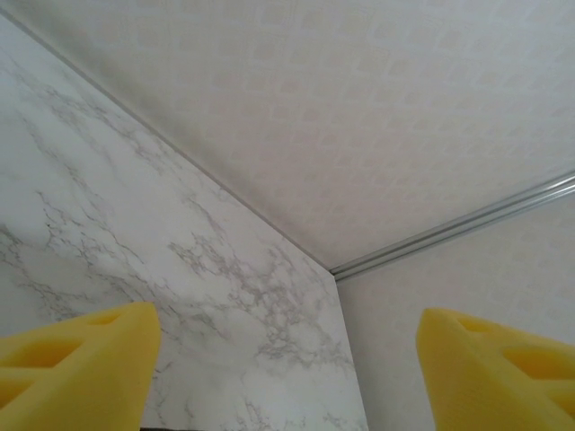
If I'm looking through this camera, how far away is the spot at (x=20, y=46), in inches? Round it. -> 14 in.
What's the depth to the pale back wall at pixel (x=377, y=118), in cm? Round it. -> 56 cm.
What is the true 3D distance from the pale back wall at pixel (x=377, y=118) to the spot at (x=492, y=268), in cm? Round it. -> 47 cm.
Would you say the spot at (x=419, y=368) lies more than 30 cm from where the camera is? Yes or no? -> Yes.
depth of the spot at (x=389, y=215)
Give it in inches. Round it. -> 32 in.
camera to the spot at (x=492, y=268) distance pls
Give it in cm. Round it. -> 78 cm.
